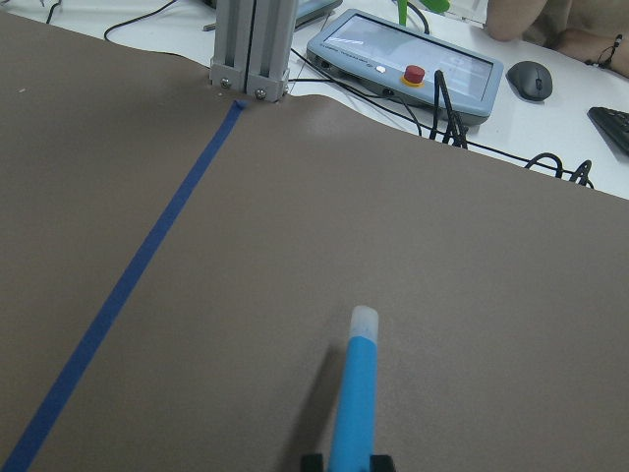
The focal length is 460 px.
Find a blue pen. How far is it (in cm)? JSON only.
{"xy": [352, 442], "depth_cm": 17.2}
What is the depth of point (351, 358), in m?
0.22
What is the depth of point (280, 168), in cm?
37.0
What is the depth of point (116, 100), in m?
0.39
